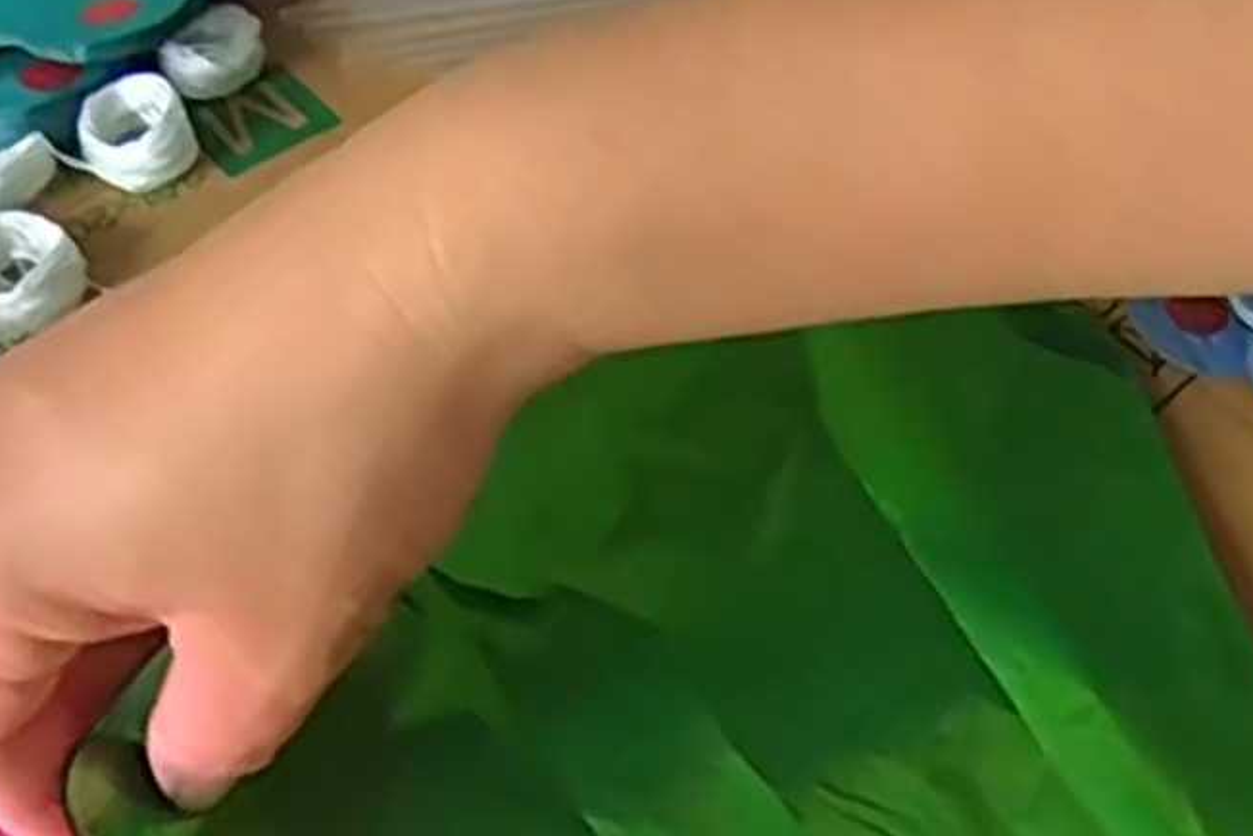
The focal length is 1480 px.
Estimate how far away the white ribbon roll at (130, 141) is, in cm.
37.6
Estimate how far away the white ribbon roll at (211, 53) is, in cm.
39.8
